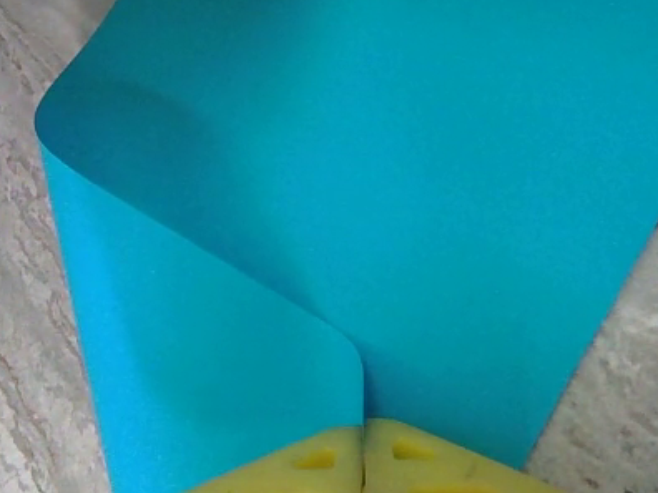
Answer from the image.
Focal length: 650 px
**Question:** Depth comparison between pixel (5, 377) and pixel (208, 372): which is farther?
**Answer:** Pixel (5, 377)

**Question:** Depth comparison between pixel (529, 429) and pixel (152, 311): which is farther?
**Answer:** Pixel (152, 311)

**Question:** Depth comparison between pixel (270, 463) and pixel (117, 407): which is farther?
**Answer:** Pixel (117, 407)

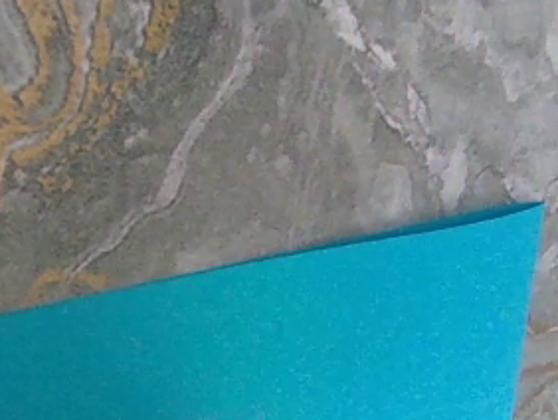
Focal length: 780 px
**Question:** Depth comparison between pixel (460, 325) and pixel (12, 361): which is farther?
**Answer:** Pixel (460, 325)

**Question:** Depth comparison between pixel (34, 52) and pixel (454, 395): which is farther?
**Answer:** Pixel (454, 395)

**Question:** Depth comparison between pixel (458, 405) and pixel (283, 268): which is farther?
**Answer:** Pixel (458, 405)

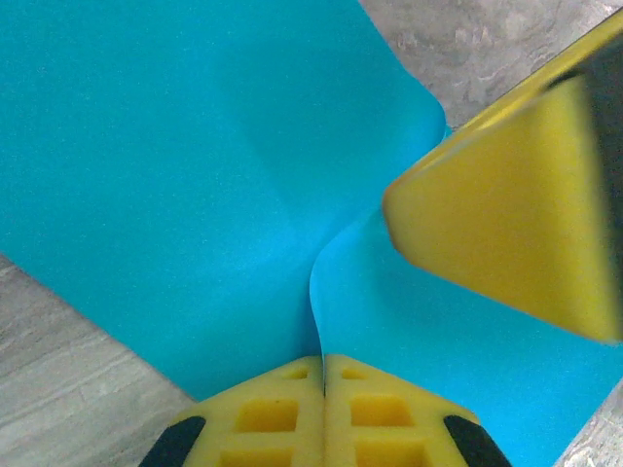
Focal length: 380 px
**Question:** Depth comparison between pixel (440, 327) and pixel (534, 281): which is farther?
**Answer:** Pixel (440, 327)

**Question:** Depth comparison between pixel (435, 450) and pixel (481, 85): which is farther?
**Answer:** Pixel (481, 85)

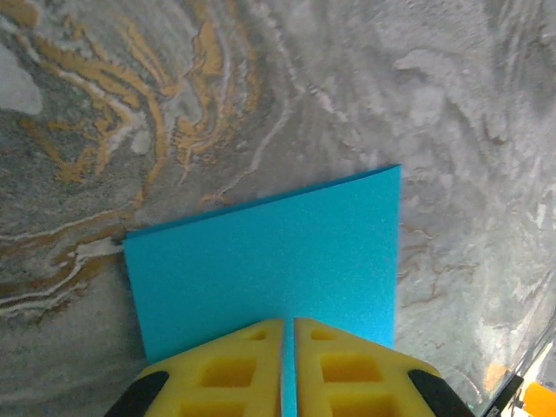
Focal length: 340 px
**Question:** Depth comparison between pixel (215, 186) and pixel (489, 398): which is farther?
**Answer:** Pixel (489, 398)

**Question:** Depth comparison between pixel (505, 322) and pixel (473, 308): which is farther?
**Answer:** Pixel (505, 322)

